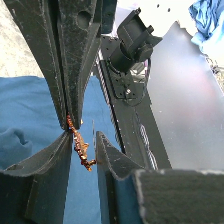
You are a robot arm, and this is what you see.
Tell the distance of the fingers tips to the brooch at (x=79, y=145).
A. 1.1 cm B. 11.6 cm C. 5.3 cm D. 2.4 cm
D.
